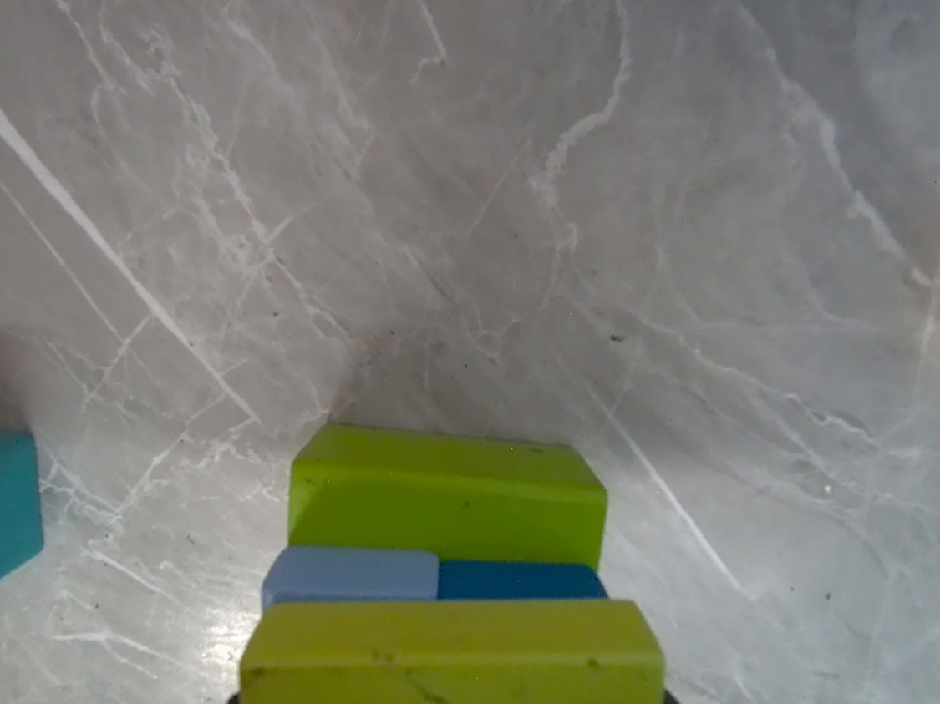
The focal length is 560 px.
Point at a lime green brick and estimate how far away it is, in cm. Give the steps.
Pixel: (495, 501)
Opposite edges: (290, 482), (605, 512)
Apparent span = sqrt((605 - 290)^2 + (512 - 482)^2) = 316 px
True span ≈ 5.9 cm
Distance from the camera = focal length * true span / apparent span = 560 * 5.9 / 316 = 10.5 cm
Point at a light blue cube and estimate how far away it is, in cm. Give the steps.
Pixel: (312, 574)
Opposite edges: (266, 579), (437, 568)
Apparent span = sqrt((437 - 266)^2 + (579 - 568)^2) = 171 px
True span ≈ 3.0 cm
Distance from the camera = focal length * true span / apparent span = 560 * 3.0 / 171 = 9.8 cm
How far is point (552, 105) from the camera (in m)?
0.122
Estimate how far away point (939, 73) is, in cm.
12.1
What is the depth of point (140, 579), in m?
0.141
